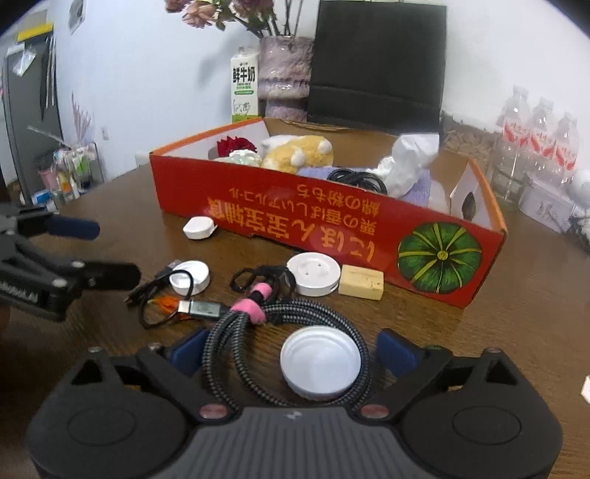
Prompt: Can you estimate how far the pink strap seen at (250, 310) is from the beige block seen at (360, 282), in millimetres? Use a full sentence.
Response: Between the beige block and the pink strap, the distance is 82 mm.

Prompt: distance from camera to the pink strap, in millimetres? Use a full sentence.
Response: In camera coordinates, the pink strap has a depth of 151 mm.

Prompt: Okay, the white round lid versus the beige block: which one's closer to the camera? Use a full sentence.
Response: Out of the white round lid and the beige block, closest to the camera is the white round lid.

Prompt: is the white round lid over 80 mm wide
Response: no

